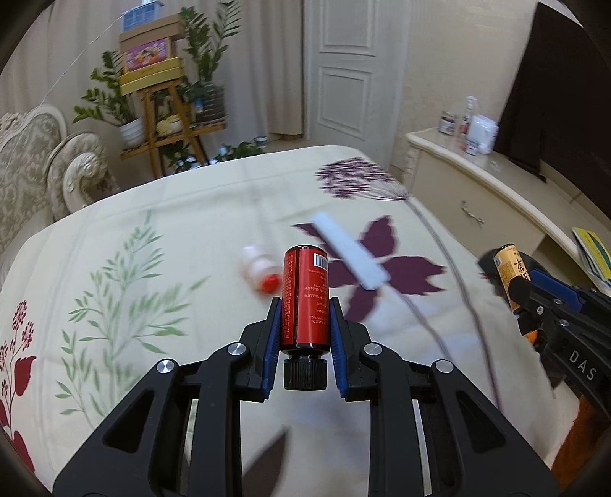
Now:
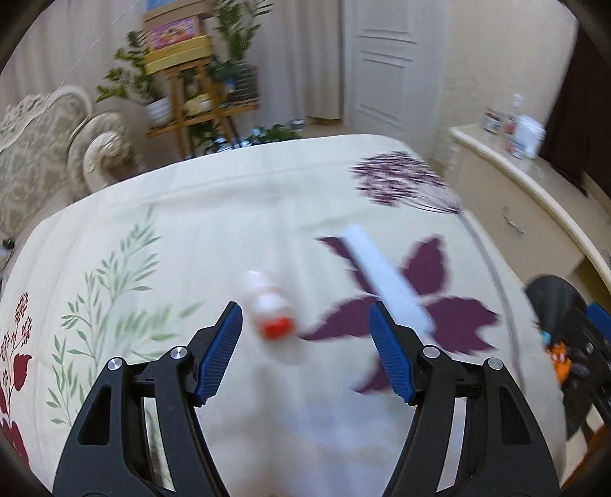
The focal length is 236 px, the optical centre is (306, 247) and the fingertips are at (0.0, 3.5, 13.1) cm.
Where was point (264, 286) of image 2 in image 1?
[259, 254]
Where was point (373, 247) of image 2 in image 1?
[337, 227]
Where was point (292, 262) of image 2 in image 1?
[275, 242]
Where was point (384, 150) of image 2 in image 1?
[342, 157]
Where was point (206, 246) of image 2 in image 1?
[205, 237]
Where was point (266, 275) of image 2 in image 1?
[259, 248]
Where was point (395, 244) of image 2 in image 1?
[354, 224]
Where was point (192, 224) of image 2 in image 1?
[188, 224]
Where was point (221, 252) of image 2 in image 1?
[218, 240]
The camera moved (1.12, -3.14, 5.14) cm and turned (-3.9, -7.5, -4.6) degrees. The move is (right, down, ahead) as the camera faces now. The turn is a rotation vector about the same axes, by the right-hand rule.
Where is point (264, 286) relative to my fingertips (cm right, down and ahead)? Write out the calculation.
Match in image 1: (259, 254)
Lens distortion: small
With the camera's turn undone = (259, 254) rotated by (3.9, 7.5, 4.6) degrees = (291, 235)
Parallax in y = 235 - 286 = -51 px
Pixels from centre = 235 - 247 = -12 px
Depth = (focal length * move down - pixels from centre * move ahead) / parallax = (236 * (-3.14) - (-12) * 5.14) / (-51) = (-741.04 - (-61.68)) / (-51) = -679.36 / (-51) = 13.3 cm
Right of the camera = (x - centre x) * depth / focal length = (264 - 306) * 13.3 / 236 = -2.4 cm
Down from the camera = (y - centre y) * depth / focal length = (286 - 247) * 13.3 / 236 = 2.2 cm
From the fingertips = (right, down, depth) - fingertips = (-2.4, 2.2, 13.3) - (0.0, 3.5, 13.1) = (-2.4, -1.3, 0.2) cm
Is that point where the fingertips would close? maybe
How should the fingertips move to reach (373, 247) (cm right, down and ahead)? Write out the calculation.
Match in image 1: (337, 227)
Lens distortion: small
With the camera's turn undone = (337, 227) rotated by (3.9, 7.5, 4.6) degrees = (372, 214)
Parallax in y = 214 - 247 = -33 px
Pixels from centre = 214 - 247 = -33 px
Depth = (focal length * move down - pixels from centre * move ahead) / parallax = (236 * (-3.14) - (-33) * 5.14) / (-33) = (-741.04 - (-169.62)) / (-33) = -571.42 / (-33) = 17.3 cm
Right of the camera = (x - centre x) * depth / focal length = (373 - 306) * 17.3 / 236 = 4.9 cm
Down from the camera = (y - centre y) * depth / focal length = (247 - 247) * 17.3 / 236 = 0.0 cm
From the fingertips = (right, down, depth) - fingertips = (4.9, 0.0, 17.3) - (0.0, 3.5, 13.1) = (4.9, -3.5, 4.2) cm
Is that point where the fingertips would close? no
